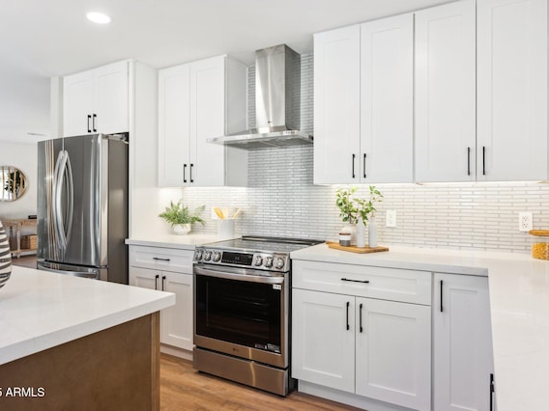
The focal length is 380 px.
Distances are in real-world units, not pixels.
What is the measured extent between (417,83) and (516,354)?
1.98m

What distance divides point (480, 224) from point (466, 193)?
226 millimetres

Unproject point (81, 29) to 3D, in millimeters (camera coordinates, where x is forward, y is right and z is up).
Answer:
(2781, -1393, 1276)

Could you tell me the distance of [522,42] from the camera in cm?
213

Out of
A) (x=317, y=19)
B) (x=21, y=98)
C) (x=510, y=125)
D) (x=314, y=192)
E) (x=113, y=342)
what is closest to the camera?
(x=113, y=342)

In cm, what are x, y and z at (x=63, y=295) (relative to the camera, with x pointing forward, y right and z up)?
(142, -78, -33)

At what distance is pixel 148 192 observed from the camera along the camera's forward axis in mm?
3531

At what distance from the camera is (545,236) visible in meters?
2.13

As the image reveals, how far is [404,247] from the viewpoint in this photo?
8.93 feet

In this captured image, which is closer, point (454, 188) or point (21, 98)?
point (454, 188)

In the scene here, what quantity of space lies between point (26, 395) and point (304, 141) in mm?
2370

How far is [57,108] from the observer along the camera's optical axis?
385 centimetres

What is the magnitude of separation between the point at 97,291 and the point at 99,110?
2573 mm

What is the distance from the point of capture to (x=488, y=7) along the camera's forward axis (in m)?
2.21

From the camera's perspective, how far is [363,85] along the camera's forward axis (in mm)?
2589

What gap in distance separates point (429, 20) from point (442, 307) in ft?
5.78

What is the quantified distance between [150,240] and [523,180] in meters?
2.72

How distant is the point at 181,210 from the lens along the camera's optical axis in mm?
3754

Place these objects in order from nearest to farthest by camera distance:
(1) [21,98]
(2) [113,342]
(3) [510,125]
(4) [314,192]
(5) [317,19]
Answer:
(2) [113,342]
(3) [510,125]
(5) [317,19]
(4) [314,192]
(1) [21,98]

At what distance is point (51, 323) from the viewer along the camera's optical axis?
112 centimetres

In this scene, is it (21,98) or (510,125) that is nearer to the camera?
(510,125)

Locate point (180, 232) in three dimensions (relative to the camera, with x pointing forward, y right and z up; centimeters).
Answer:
(366, -90, -26)

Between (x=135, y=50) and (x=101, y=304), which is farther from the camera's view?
(x=135, y=50)
